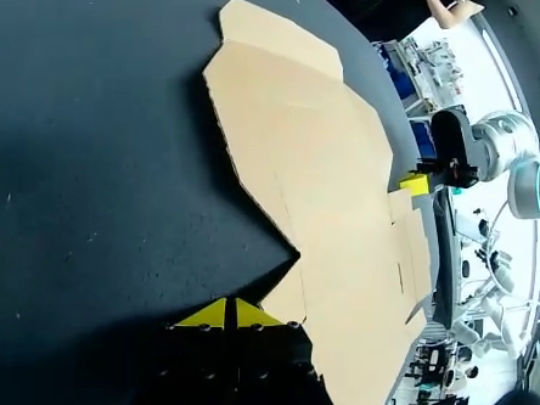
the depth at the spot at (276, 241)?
13.1 centimeters from the camera.
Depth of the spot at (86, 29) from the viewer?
The spot at (86, 29) sits about 7.5 centimeters away.
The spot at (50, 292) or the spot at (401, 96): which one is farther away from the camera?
The spot at (401, 96), I'd say.
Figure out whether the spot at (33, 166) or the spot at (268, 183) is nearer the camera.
It's the spot at (33, 166).
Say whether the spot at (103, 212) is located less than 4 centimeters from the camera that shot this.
no
